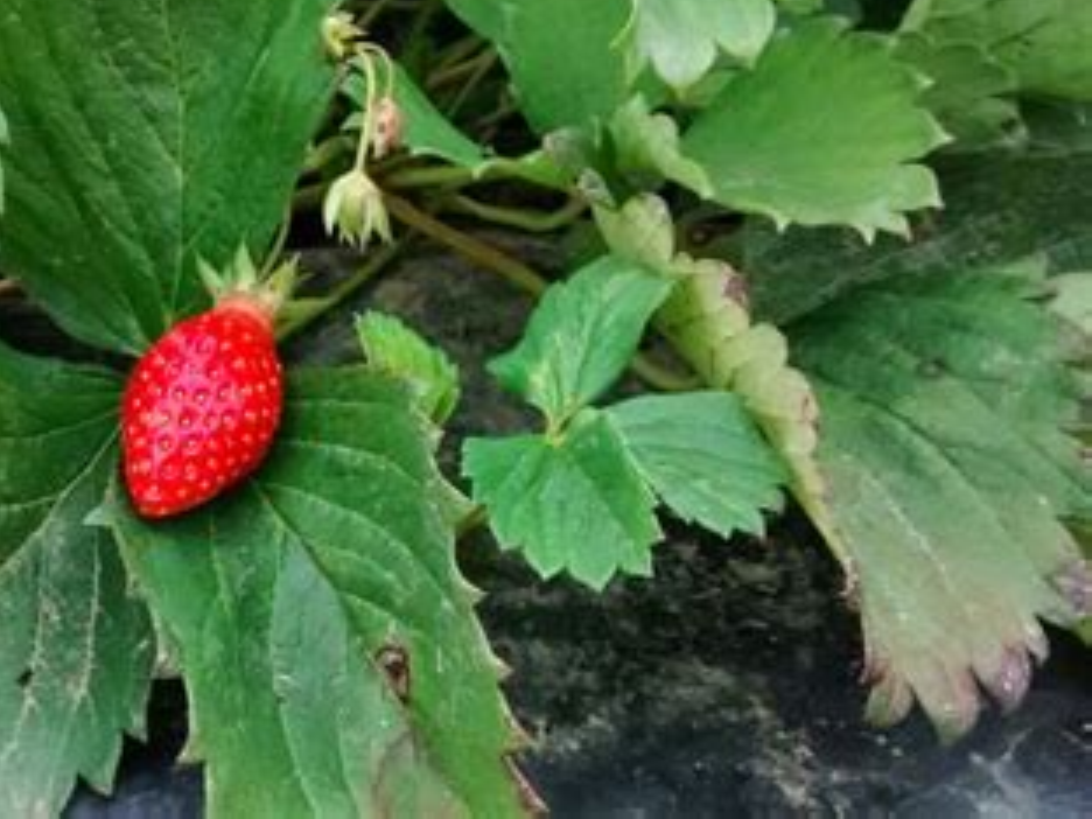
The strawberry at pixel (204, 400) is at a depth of 19.3 in.
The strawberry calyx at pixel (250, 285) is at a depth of 20.0 in.
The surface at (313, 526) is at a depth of 19.2 in.
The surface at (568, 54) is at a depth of 20.8 in.
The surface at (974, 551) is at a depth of 19.6 in.
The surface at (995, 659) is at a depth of 19.2 in.
